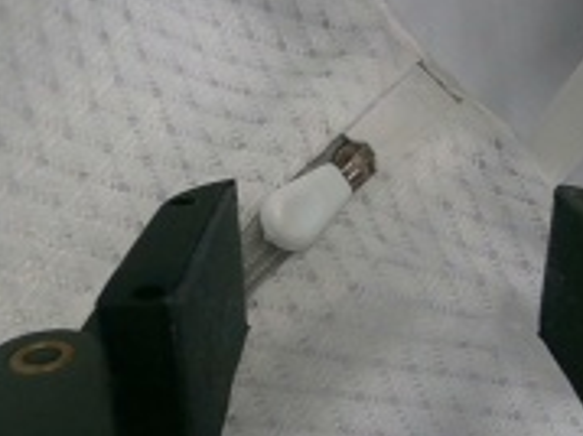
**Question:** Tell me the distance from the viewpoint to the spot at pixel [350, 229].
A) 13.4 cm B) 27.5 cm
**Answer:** A

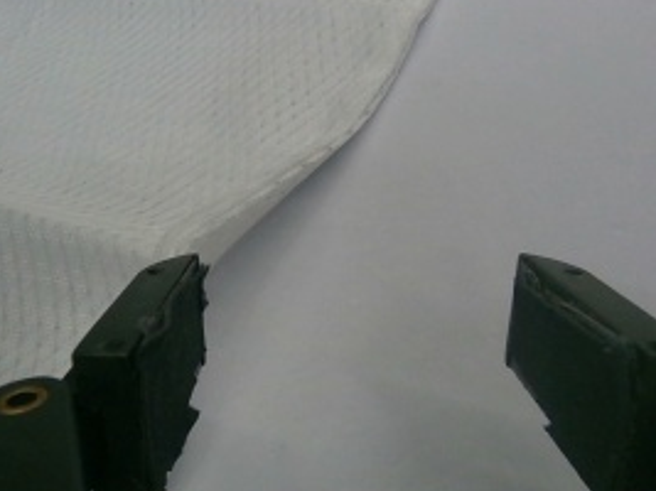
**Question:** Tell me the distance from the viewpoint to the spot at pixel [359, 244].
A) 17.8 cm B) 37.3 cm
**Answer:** A

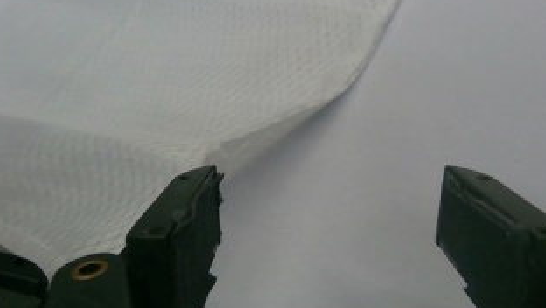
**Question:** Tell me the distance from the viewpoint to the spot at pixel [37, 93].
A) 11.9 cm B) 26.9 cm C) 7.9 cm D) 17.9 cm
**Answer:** B

